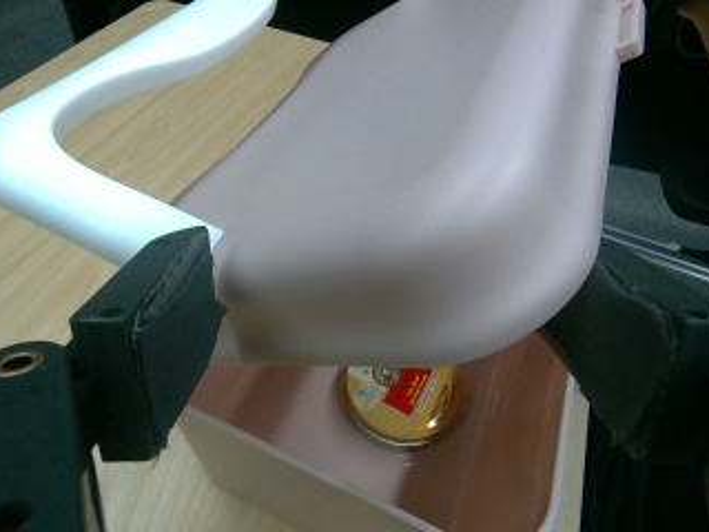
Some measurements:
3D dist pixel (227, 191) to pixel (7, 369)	3 in
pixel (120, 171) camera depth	17 in
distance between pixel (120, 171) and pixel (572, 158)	17 in
